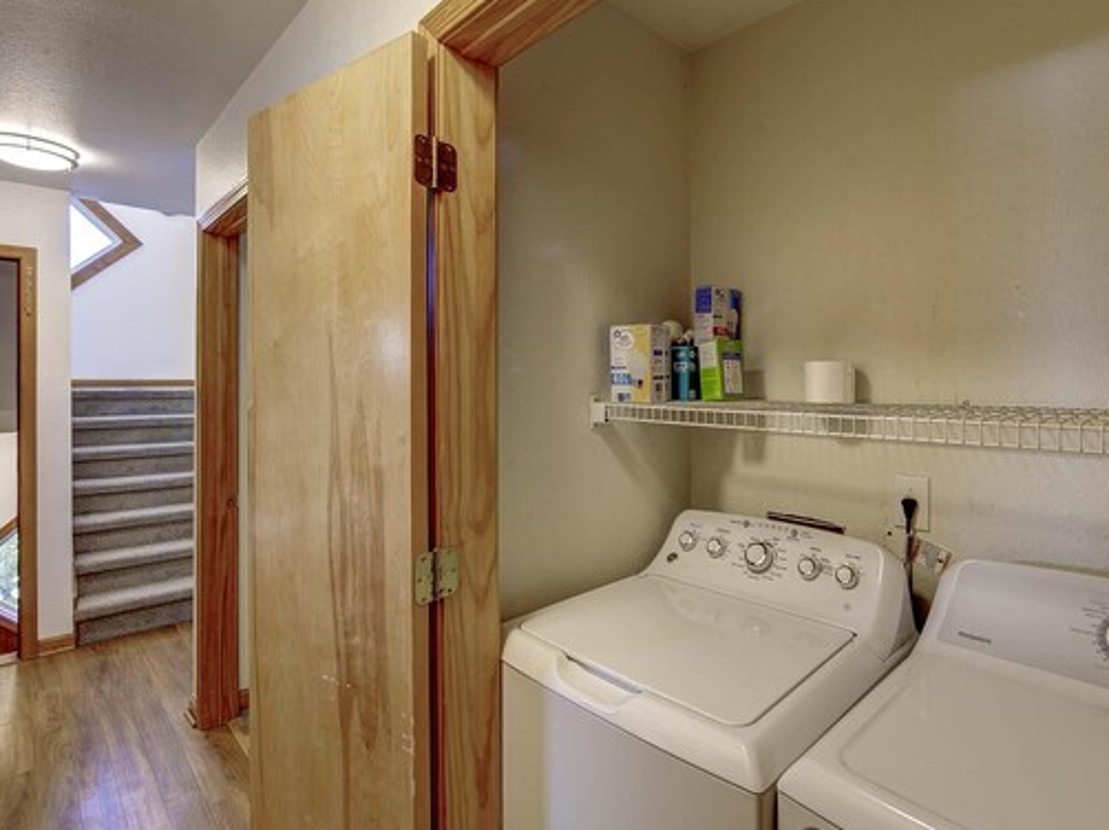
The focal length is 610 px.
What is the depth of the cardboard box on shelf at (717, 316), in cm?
150.5
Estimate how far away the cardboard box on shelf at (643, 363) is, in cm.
143.8
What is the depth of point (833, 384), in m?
1.35
